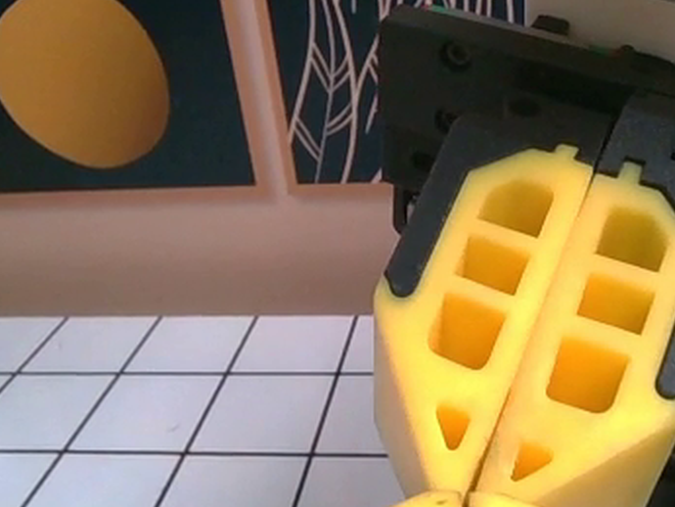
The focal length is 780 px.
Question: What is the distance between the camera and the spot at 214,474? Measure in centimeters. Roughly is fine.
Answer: Depth: 59 centimeters.

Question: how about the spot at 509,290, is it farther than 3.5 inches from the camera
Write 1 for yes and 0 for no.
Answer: 1

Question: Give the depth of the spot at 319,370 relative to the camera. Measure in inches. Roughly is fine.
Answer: I'd estimate 27 inches.

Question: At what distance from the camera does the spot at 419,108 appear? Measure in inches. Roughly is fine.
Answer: About 6 inches from the camera.

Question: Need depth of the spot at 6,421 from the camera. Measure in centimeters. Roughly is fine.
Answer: Somewhere near 69 centimeters.

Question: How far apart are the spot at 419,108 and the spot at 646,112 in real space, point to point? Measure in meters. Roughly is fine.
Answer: Approximately 0.05 meters.

